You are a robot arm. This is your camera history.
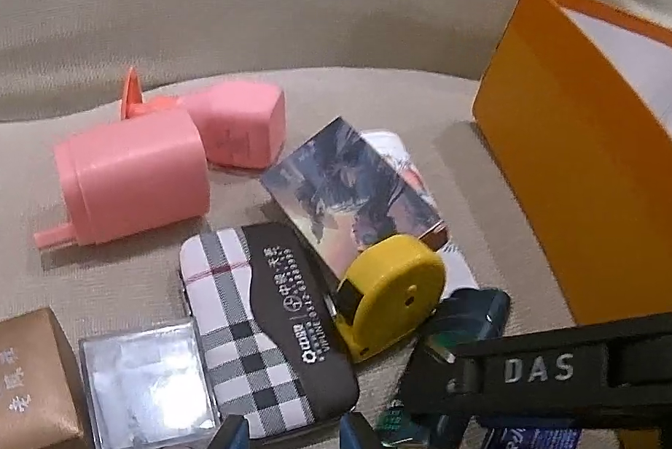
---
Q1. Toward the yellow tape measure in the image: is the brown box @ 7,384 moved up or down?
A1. up

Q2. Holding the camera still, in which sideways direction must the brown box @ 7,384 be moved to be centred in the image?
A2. right

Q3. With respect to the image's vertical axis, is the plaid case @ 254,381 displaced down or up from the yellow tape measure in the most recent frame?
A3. down

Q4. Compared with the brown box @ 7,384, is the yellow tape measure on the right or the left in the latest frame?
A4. right

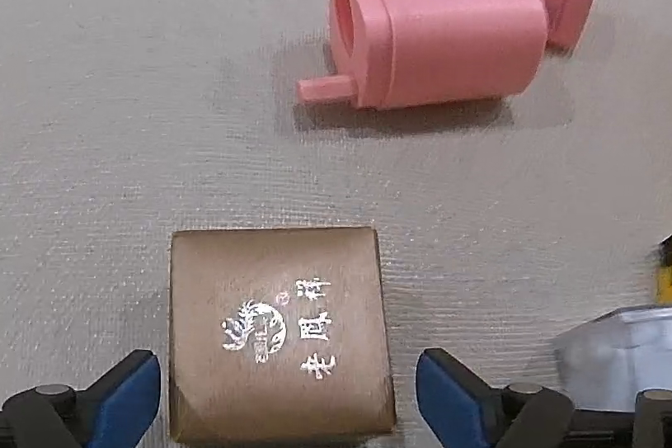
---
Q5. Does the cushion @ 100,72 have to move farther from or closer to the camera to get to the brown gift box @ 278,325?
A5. closer

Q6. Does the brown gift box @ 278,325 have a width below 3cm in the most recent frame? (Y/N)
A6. N

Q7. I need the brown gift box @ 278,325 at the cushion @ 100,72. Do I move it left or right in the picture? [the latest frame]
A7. left

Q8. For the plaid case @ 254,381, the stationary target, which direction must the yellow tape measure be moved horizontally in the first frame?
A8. left

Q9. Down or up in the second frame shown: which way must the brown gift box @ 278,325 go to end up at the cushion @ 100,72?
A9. up

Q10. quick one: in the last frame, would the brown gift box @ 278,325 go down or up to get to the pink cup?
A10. up

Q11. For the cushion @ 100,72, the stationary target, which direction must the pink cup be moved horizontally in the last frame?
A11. left

